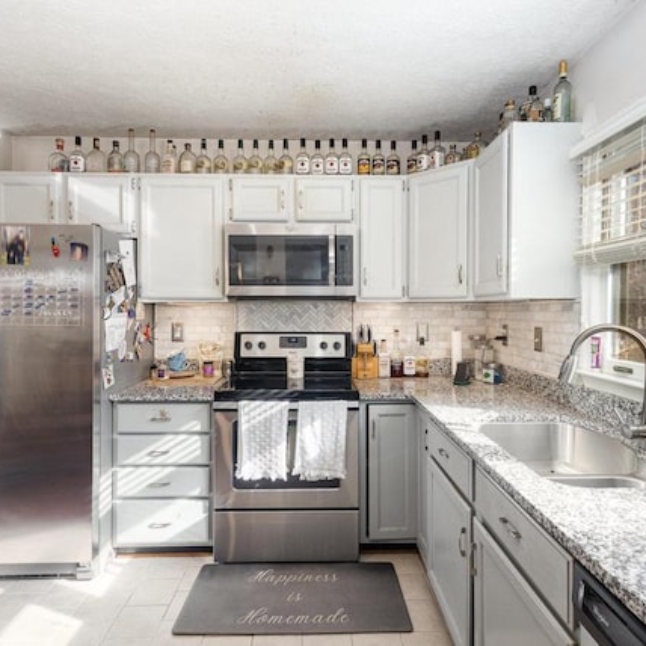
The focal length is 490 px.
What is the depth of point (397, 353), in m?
3.31
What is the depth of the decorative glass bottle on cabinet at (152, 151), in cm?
309.4
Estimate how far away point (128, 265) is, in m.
2.90
